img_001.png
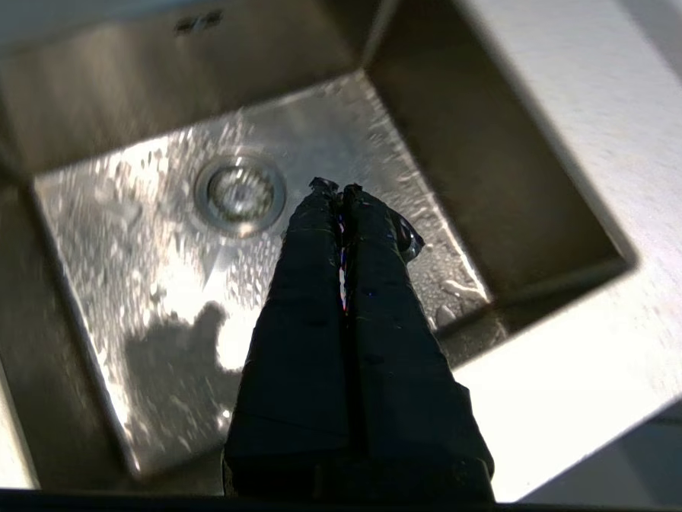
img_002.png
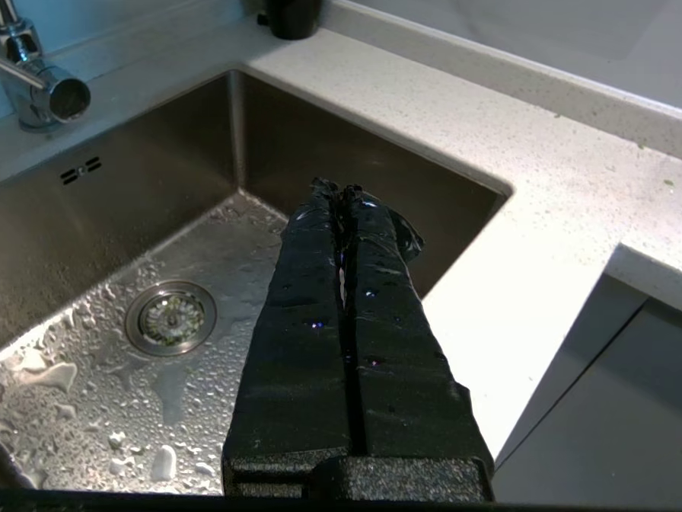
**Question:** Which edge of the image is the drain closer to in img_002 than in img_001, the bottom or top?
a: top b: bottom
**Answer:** b

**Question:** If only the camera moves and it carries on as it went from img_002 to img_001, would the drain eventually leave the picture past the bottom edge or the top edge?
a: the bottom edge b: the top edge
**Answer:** b

